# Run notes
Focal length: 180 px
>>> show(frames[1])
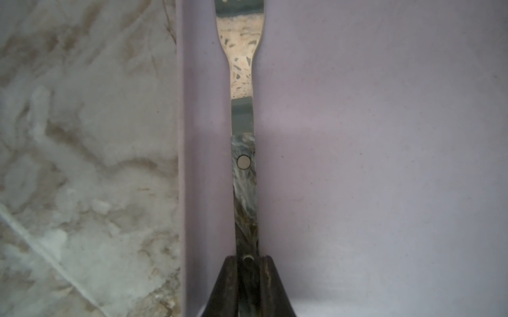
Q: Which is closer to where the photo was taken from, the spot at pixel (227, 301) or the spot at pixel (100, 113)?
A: The spot at pixel (227, 301).
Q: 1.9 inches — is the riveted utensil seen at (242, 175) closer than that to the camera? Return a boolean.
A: False
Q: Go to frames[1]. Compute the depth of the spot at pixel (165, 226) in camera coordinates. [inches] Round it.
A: About 4 inches.
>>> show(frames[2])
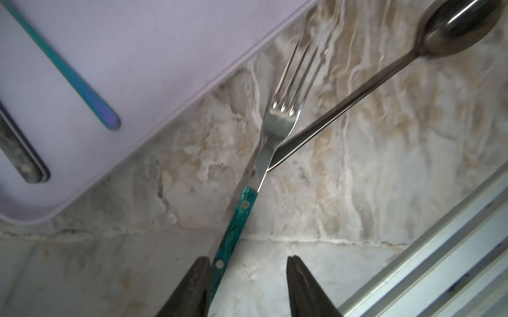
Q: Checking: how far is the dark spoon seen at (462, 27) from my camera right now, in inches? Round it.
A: About 5 inches.
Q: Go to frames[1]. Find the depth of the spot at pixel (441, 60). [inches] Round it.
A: About 3 inches.
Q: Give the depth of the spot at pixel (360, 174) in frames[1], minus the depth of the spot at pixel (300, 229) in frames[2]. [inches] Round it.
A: -2 inches.
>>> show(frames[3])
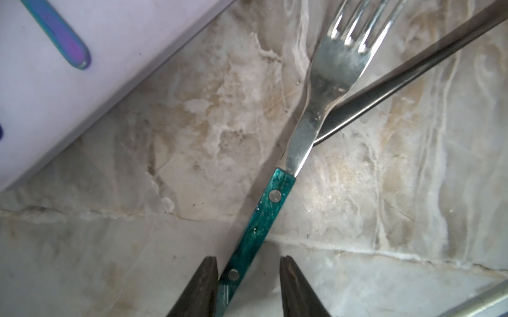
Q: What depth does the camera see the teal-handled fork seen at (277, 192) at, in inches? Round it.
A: About 4 inches.
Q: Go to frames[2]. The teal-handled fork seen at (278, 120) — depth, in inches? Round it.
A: About 6 inches.
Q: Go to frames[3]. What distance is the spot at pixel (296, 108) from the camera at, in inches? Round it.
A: About 4 inches.
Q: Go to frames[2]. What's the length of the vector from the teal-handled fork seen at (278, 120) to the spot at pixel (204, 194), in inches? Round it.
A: About 3 inches.
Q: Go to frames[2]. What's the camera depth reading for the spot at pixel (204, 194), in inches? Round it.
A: About 6 inches.
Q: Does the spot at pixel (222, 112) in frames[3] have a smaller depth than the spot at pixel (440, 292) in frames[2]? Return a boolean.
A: True
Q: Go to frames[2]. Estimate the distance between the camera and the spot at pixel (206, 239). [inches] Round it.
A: About 6 inches.
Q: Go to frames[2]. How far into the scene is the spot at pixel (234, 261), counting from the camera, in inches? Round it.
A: About 6 inches.
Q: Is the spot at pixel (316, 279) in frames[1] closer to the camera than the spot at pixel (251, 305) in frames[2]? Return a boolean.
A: True
